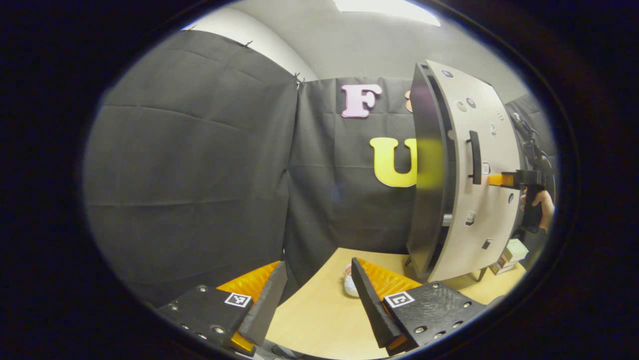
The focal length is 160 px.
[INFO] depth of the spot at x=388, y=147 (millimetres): 892
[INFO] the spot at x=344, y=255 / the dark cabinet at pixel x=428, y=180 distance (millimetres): 678
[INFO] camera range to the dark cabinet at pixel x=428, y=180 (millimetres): 479
